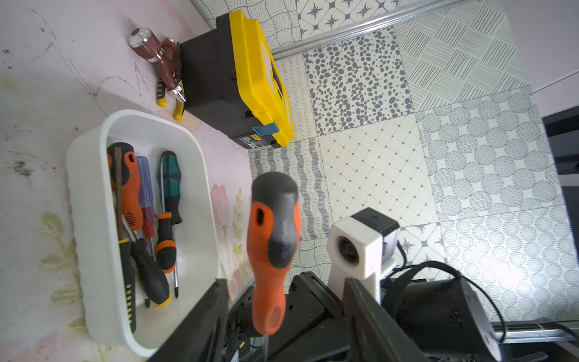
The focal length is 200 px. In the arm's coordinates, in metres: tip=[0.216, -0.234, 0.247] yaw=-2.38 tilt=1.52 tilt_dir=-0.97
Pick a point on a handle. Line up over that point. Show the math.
Handle: at (272, 250)
Going straight down, the gripper lands at: (273, 293)
Offset right in the picture ≈ -0.019 m
Offset up in the picture ≈ 0.007 m
Picture right, in the arm's axes = (cos(yaw), sin(yaw)) = (cos(-2.38), sin(-2.38)) = (-0.724, -0.690)
Picture up, in the arm's axes = (-sin(yaw), cos(yaw)) = (0.690, -0.724)
Move = offset right * picture right + offset up * picture up = -0.019 * (-0.724, -0.690) + 0.007 * (0.690, -0.724) = (0.019, 0.008) m
Target = tip + move = (0.216, -0.234) + (0.019, 0.008) = (0.235, -0.226) m
Distance to move = sqrt(0.019^2 + 0.008^2) = 0.021 m
Lined up already (within 0.02 m)? 0.021 >= 0.02, so no
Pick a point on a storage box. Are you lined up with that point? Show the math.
Storage box: at (93, 194)
Going straight down, the gripper lands at: (273, 293)
Offset right in the picture ≈ -0.030 m
Offset up in the picture ≈ 0.096 m
Picture right, in the arm's axes = (cos(yaw), sin(yaw)) = (cos(-2.38), sin(-2.38)) = (-0.724, -0.690)
Picture up, in the arm's axes = (-sin(yaw), cos(yaw)) = (0.690, -0.724)
Move = offset right * picture right + offset up * picture up = -0.030 * (-0.724, -0.690) + 0.096 * (0.690, -0.724) = (0.088, -0.049) m
Target = tip + move = (0.216, -0.234) + (0.088, -0.049) = (0.304, -0.283) m
Distance to move = sqrt(0.088^2 + (-0.049)^2) = 0.101 m
Lined up (within 0.02 m)? 0.101 >= 0.02, so no
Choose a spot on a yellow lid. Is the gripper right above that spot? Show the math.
Yellow lid: at (244, 81)
Going straight down, the gripper lands at: (273, 293)
Offset right in the picture ≈ -0.028 m
Offset up in the picture ≈ 0.347 m
Picture right, in the arm's axes = (cos(yaw), sin(yaw)) = (cos(-2.38), sin(-2.38)) = (-0.724, -0.690)
Picture up, in the arm's axes = (-sin(yaw), cos(yaw)) = (0.690, -0.724)
Move = offset right * picture right + offset up * picture up = -0.028 * (-0.724, -0.690) + 0.347 * (0.690, -0.724) = (0.260, -0.232) m
Target = tip + move = (0.216, -0.234) + (0.260, -0.232) = (0.476, -0.466) m
Distance to move = sqrt(0.260^2 + (-0.232)^2) = 0.348 m
Lined up (within 0.02 m)? 0.348 >= 0.02, so no
